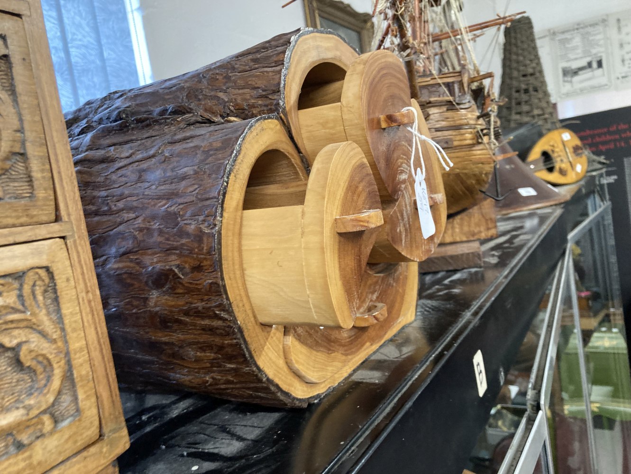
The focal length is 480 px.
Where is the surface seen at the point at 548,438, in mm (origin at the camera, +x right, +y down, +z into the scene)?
(414, 357, 846)

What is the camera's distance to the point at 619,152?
2.86 metres

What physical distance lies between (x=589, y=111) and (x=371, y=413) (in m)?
3.08

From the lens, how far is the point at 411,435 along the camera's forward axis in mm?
481

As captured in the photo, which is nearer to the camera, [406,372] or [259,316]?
[259,316]

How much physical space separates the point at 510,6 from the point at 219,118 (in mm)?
3220

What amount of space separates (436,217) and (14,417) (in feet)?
1.87

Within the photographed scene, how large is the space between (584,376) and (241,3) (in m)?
1.40

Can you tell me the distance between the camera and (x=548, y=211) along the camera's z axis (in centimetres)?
168

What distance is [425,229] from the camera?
642 millimetres

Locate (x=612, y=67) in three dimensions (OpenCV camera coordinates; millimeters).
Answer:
(1761, -1004, 2820)

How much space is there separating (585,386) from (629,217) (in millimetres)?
1939

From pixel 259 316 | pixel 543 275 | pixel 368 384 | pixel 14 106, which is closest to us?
pixel 14 106

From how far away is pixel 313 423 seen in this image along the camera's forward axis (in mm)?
473

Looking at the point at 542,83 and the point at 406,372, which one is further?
the point at 542,83

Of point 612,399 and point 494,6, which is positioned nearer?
point 612,399

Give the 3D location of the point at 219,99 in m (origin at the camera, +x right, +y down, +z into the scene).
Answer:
(-0.11, -0.16, 0.55)

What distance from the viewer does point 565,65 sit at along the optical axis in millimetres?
2969

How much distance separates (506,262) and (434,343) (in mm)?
499

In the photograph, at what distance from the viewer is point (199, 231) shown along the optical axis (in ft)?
1.31

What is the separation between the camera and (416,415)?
1.63 ft

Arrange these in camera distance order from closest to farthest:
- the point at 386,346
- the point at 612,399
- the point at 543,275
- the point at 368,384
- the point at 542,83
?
the point at 368,384 → the point at 386,346 → the point at 543,275 → the point at 612,399 → the point at 542,83

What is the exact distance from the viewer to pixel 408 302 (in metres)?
0.73
